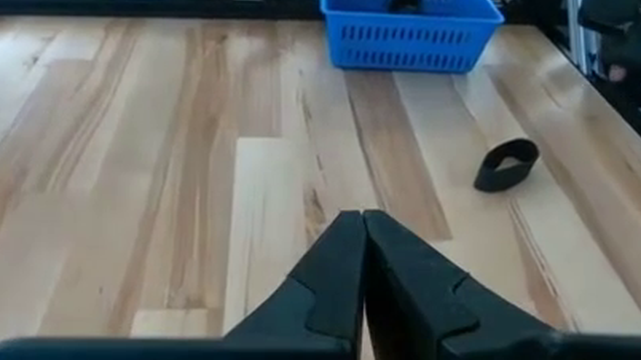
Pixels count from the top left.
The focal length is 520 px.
Prompt: Which would take fewer copies to span the length of a table: the blue basket at <434, 40> or the black clamp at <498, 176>?
Response: The blue basket

Prompt: If the ratio of the length of the black clamp to the length of the blue basket at <434, 40> were reported as greater than 1, would that be an error?
Response: Yes

